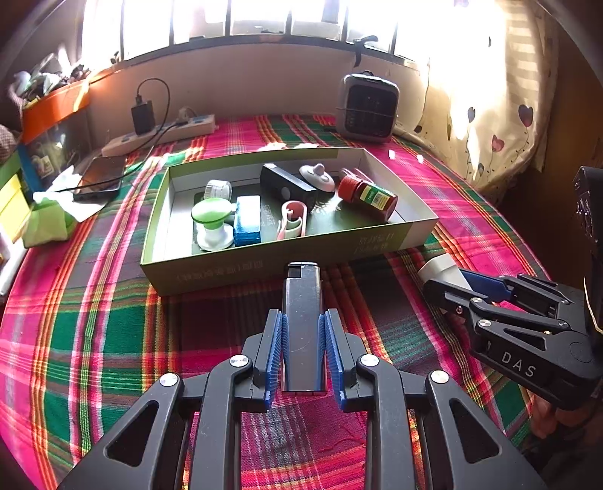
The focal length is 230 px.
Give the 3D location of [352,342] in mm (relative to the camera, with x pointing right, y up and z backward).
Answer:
(21, -36, -89)

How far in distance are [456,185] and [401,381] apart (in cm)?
39.0

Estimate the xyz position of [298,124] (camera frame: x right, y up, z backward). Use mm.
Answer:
(-6, 282, -445)

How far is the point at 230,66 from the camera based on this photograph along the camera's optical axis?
0.384m

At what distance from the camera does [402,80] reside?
458 millimetres

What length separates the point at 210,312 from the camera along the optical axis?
0.145m

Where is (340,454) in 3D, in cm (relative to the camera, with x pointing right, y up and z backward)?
(2.2, -10.8, -9.1)

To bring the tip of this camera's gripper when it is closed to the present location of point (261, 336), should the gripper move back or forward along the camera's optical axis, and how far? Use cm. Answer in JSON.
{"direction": "back", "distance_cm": 3.8}

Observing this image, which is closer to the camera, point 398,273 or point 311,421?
point 311,421

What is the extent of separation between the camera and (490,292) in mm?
134

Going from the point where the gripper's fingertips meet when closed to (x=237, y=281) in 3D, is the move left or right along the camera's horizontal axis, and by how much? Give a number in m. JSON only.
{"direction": "left", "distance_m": 0.044}

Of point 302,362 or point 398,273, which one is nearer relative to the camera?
point 302,362

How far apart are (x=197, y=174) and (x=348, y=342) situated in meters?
0.232

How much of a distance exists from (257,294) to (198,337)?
5.1 centimetres

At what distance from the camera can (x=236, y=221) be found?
0.182 meters

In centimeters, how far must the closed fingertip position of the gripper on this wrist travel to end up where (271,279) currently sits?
4.6

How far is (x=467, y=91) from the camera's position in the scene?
0.363 meters

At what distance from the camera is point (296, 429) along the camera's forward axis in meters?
0.101

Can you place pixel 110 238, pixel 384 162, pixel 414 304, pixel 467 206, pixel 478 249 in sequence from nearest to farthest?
pixel 414 304, pixel 110 238, pixel 478 249, pixel 467 206, pixel 384 162

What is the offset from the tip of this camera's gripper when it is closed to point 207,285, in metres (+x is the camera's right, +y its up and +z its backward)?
(-0.065, 0.014, -0.022)

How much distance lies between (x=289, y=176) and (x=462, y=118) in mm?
547

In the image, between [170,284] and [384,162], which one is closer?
[170,284]

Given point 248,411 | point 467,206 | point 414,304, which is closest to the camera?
point 248,411

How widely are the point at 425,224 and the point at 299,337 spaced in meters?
0.148

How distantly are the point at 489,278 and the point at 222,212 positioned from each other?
0.697 ft

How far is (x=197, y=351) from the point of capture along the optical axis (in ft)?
0.414

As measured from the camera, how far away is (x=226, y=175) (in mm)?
242
